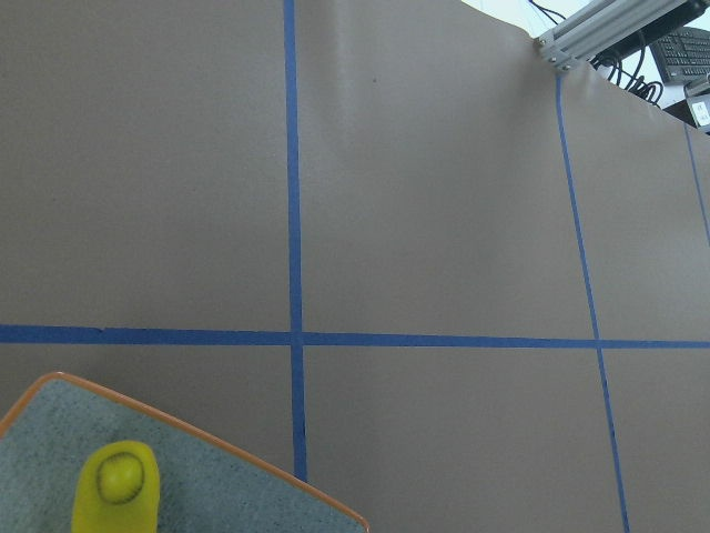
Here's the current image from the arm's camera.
Operator: If you stretched a string from the surface at [49, 398] straight to the surface at [206, 244], how long would it be in meters? Format: JSON
Robot: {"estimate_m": 0.149}
Operator: The surface at [294, 49] vs the surface at [206, 244]: is the first one farther from the camera? Format: JSON
Robot: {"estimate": true}
Operator: What's the distance to the surface at [407, 126] from the camera position in meters? Format: JSON
Robot: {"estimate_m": 0.511}
